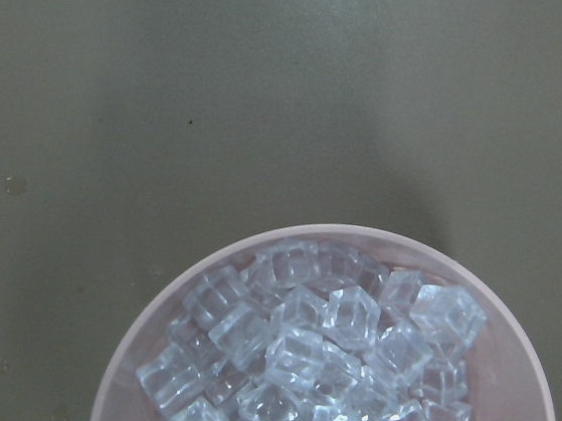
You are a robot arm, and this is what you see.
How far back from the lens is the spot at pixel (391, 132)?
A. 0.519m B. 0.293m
B

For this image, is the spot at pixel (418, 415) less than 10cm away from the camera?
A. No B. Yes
A

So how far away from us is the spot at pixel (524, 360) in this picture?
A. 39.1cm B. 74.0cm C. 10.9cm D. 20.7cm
D

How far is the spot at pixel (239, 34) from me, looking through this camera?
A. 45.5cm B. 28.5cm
B

